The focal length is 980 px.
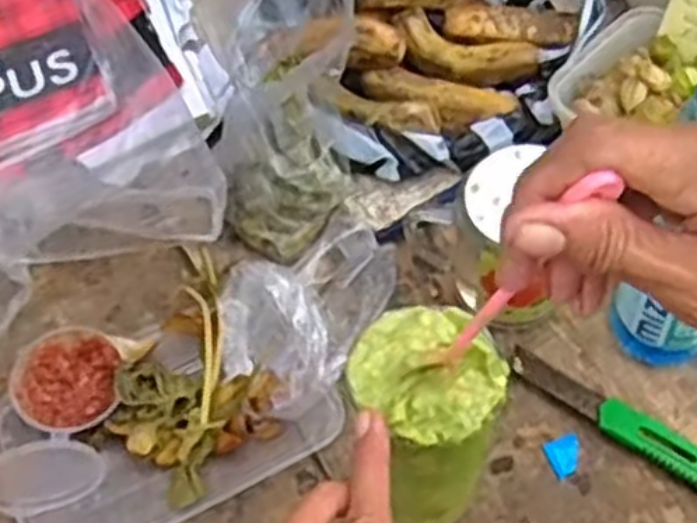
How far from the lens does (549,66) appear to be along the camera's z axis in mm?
653

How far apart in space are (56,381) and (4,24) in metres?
0.288

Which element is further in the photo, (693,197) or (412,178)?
(412,178)

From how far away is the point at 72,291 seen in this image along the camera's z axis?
0.629 m

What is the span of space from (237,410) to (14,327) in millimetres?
155

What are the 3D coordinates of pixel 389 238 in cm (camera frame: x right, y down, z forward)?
(2.6, -1.4, 60.6)

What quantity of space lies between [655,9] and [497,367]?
330 mm

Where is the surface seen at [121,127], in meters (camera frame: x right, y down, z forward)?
(-0.144, -0.086, 0.648)

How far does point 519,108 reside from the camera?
612 millimetres

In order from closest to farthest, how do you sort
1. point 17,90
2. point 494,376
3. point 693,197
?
point 693,197 < point 494,376 < point 17,90

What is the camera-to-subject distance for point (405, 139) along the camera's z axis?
23.94 inches

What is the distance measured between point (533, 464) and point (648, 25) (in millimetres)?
300

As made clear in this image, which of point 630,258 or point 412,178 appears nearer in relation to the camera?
point 630,258

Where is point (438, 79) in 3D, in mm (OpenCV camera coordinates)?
(59, -119, 636)

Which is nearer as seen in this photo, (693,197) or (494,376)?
(693,197)

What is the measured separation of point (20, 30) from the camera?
28.00 inches

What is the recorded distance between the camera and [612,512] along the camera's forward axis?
51.7cm

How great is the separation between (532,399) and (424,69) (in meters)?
0.236

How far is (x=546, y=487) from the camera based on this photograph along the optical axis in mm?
528

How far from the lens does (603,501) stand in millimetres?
520

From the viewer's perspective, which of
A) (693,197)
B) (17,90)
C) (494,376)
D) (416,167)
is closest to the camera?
(693,197)

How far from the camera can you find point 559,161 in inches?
10.54

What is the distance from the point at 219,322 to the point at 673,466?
26.5cm
